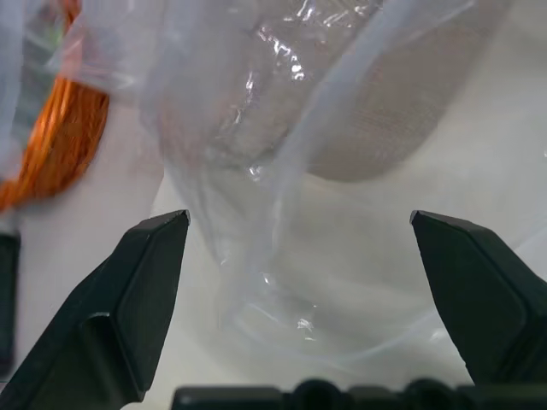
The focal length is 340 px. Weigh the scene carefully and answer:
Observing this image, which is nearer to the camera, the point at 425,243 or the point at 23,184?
the point at 425,243

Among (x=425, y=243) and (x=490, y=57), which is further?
(x=490, y=57)

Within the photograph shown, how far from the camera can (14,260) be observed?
409 millimetres

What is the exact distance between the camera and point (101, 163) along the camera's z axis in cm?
36.6

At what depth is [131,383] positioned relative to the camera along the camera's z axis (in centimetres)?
6.7

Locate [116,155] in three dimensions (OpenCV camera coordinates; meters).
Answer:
(-0.165, -0.054, 0.352)

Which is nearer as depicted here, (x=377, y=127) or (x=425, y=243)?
(x=425, y=243)

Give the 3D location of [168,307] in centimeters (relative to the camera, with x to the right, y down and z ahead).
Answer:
(-2.6, 2.6, 8.5)

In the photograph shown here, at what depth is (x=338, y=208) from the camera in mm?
188

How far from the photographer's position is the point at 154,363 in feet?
0.245

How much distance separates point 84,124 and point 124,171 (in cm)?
5.7

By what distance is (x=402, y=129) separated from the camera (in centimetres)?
17.9

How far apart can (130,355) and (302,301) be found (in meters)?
0.136

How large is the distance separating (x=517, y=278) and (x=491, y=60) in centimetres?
14.2

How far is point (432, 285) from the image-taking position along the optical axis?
93mm

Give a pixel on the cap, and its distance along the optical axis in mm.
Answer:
[385, 111], 186 mm

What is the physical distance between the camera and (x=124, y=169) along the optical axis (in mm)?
337

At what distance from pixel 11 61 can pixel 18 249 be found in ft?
0.753
